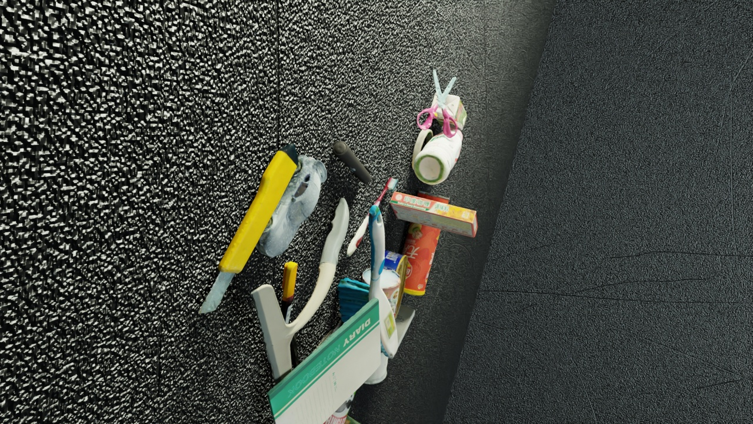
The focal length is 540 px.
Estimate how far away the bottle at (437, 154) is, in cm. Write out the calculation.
Edges: (430, 129), (430, 184)
True size across the line of sight ≈ 10.8 cm
Apparent size = 184 - 129 = 55 px
Depth = focal length * true size / apparent size = 540 * 10.8 / 55 = 106.0 cm
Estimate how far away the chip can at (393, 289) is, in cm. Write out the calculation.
Edges: (369, 269), (372, 384)
True size across the line of sight ≈ 21.0 cm
Apparent size = sqrt((372 - 369)^2 + (384 - 269)^2) = 115 px
Depth = focal length * true size / apparent size = 540 * 21.0 / 115 = 98.6 cm
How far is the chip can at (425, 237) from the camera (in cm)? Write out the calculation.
Edges: (433, 195), (407, 294)
True size across the line of sight ≈ 21.8 cm
Apparent size = sqrt((433 - 407)^2 + (294 - 195)^2) = 102 px
Depth = focal length * true size / apparent size = 540 * 21.8 / 102 = 115.4 cm
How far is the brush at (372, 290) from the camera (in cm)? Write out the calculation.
Edges: (372, 205), (391, 357)
True size across the line of sight ≈ 23.4 cm
Apparent size = sqrt((391 - 372)^2 + (357 - 205)^2) = 153 px
Depth = focal length * true size / apparent size = 540 * 23.4 / 153 = 82.6 cm
